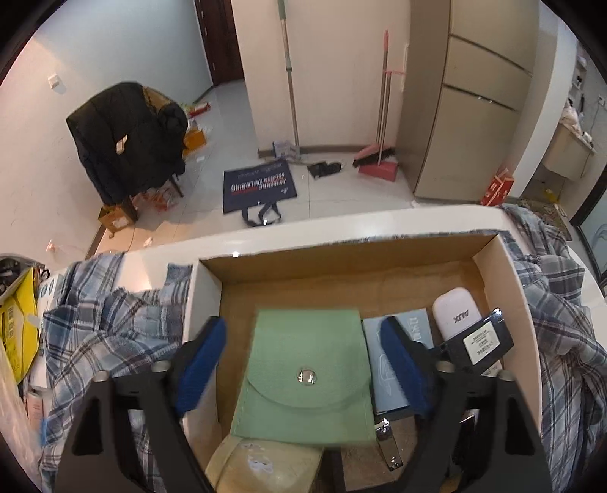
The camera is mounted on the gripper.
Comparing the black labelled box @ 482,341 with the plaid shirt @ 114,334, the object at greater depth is the plaid shirt.
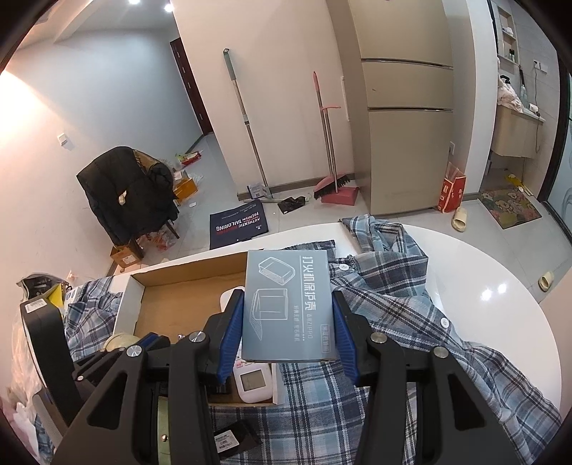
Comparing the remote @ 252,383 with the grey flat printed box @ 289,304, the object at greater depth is the remote.
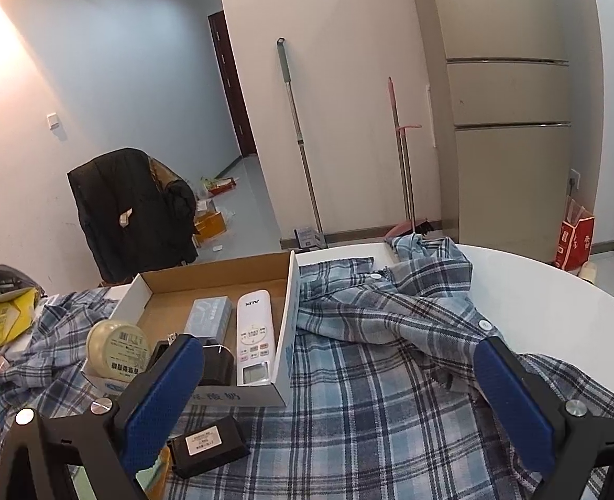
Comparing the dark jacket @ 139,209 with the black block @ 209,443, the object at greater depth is the dark jacket.
